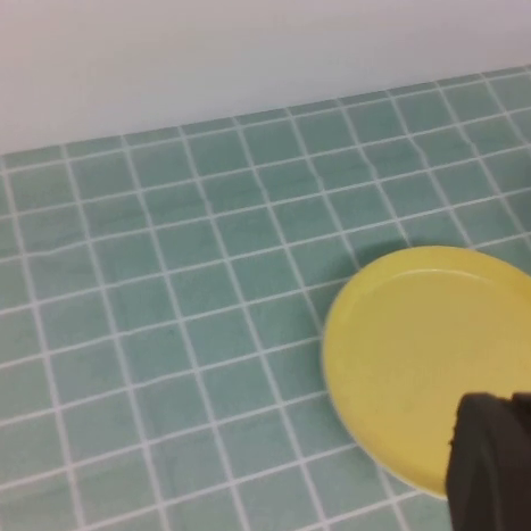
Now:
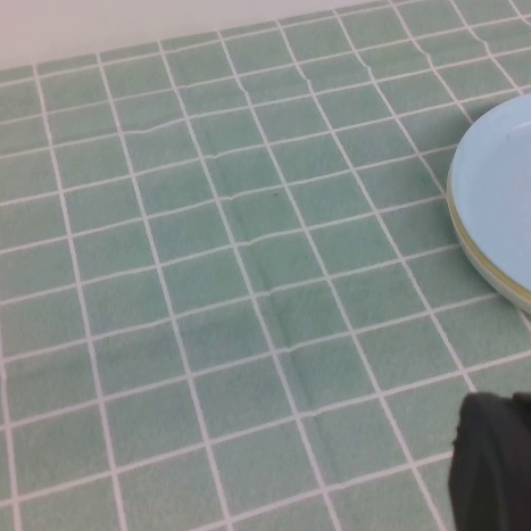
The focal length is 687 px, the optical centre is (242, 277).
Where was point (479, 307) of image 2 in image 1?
[343, 457]
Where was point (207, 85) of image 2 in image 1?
[111, 202]
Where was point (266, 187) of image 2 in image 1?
[162, 322]
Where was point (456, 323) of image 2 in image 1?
[323, 473]
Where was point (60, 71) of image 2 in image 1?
out of view
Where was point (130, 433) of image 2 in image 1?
out of view
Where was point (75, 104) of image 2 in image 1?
out of view
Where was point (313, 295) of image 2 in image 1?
[200, 442]
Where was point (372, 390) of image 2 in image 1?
out of view
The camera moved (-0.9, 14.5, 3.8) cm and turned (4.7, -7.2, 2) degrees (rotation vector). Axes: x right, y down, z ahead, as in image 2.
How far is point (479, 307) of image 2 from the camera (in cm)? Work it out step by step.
Same point in image 1: (343, 457)
Lens distortion: small
Corrected for the turn = (343, 457) rotated by (-4.7, 7.2, -2) degrees = (445, 519)
Shift in y = 519 − 307 = 212 px
Pixels from centre = 519 − 277 = 242 px
Depth = (focal length × move down − pixels from centre × move ahead) ÷ shift = (687 × 14.5 − 242 × 3.8) ÷ 212 = (9961.5 − 919.6) ÷ 212 = 9041.9 ÷ 212 = 42.7 cm
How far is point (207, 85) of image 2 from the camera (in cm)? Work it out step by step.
Same point in image 1: (111, 202)
Lens distortion: small
Corrected for the turn = (111, 202) rotated by (-4.7, 7.2, -2) degrees = (198, 262)
Shift in y = 262 − 85 = 177 px
Pixels from centre = 262 − 277 = -15 px
Depth = (focal length × move down − pixels from centre × move ahead) ÷ shift = (687 × 14.5 − (-15) × 3.8) ÷ 177 = (9961.5 − (-57)) ÷ 177 = 10018.5 ÷ 177 = 56.6 cm
